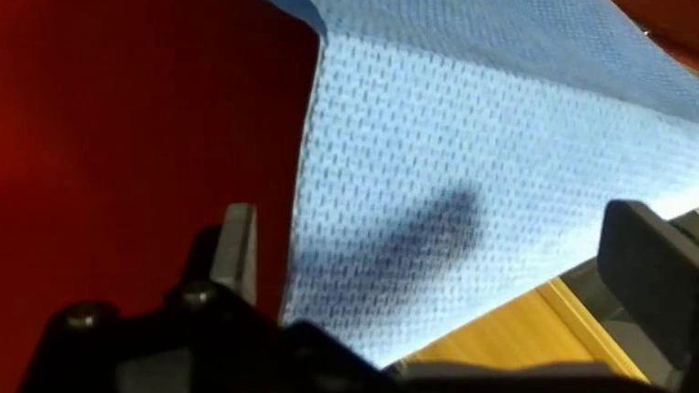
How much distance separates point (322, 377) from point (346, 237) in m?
0.071

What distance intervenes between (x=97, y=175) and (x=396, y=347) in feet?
0.416

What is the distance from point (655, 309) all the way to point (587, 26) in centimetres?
17.0

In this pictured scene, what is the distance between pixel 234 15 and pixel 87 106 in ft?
0.253

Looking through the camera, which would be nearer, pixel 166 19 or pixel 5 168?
pixel 5 168

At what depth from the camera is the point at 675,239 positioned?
0.455ft

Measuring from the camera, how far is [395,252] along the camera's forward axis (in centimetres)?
17.2

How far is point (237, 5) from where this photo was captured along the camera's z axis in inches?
11.02

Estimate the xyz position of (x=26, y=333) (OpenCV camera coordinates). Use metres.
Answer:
(-0.103, 0.044, 0.197)

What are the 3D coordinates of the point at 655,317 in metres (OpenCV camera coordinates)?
(0.065, 0.025, 0.143)

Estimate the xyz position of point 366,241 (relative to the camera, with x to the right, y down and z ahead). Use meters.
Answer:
(0.004, 0.011, 0.164)

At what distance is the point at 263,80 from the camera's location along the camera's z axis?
0.830ft

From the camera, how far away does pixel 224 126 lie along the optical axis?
0.240 m

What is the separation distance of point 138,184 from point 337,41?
0.114 metres

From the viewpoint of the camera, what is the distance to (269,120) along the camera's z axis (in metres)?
0.241

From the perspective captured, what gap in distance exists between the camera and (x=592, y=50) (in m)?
0.261

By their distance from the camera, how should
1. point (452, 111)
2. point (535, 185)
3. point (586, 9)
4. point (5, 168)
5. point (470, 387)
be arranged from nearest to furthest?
point (470, 387) → point (452, 111) → point (535, 185) → point (5, 168) → point (586, 9)

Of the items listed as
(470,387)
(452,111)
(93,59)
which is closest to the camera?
(470,387)

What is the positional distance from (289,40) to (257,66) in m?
0.021

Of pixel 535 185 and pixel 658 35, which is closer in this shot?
pixel 535 185

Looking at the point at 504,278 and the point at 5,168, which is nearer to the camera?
the point at 504,278

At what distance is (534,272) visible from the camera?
215mm

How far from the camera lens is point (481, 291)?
0.203m
